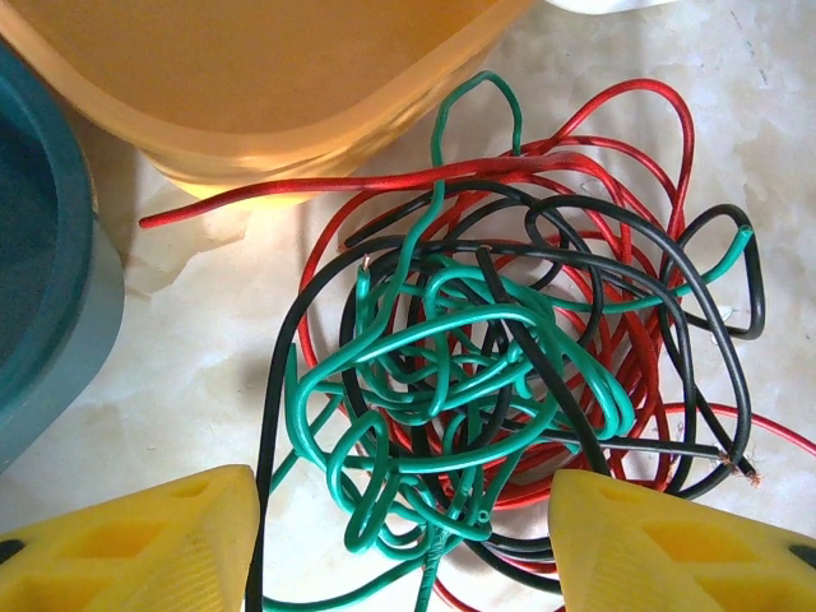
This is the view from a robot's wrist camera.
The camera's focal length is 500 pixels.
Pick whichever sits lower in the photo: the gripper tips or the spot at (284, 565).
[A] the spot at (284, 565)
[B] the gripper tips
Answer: [A]
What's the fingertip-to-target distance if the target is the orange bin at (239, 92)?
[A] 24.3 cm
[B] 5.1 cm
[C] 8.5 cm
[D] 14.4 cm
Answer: [D]
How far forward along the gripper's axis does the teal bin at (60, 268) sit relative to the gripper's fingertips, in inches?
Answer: 0.6 in
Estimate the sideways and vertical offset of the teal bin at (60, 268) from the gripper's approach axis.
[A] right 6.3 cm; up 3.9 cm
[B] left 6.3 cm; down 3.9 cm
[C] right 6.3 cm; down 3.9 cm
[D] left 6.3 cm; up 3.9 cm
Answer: [D]
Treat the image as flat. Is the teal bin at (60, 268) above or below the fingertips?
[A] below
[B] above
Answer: [B]
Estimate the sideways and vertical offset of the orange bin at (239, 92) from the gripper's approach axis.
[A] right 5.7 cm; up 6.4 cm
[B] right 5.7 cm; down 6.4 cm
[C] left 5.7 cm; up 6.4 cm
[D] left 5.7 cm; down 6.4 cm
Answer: [C]
